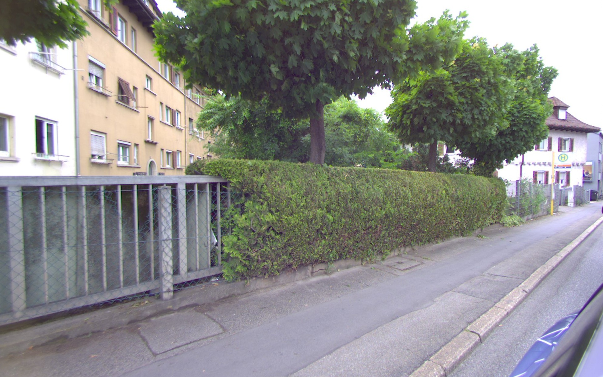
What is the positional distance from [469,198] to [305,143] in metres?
5.93

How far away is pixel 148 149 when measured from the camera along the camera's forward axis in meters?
18.4

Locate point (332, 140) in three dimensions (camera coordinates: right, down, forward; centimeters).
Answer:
(141, -171, 1264)

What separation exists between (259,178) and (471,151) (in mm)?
9673

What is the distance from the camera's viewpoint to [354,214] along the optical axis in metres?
4.90

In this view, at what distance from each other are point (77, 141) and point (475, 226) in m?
14.0

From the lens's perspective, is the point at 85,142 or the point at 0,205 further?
the point at 85,142

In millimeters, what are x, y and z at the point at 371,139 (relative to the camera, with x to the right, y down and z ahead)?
(3375, -1989, 14211)

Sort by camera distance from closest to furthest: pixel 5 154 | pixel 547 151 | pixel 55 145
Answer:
pixel 5 154 < pixel 55 145 < pixel 547 151

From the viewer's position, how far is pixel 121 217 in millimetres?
3052

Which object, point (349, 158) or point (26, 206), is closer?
point (26, 206)

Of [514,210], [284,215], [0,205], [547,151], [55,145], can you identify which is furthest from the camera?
[547,151]

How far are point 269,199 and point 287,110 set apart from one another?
1641 mm

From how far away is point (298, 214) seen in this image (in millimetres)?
4072

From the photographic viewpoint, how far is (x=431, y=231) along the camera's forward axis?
6859mm

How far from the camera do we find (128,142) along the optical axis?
16147mm

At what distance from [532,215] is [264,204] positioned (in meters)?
15.0

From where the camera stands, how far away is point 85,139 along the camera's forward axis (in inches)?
492

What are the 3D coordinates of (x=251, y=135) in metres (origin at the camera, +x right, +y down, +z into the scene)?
(-1.89, -1.96, 12.78)

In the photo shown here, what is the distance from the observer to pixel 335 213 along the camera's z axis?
4576 mm

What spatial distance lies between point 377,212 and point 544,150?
29.1 metres

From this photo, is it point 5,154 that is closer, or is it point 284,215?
point 284,215

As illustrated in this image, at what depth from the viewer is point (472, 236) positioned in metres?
8.28
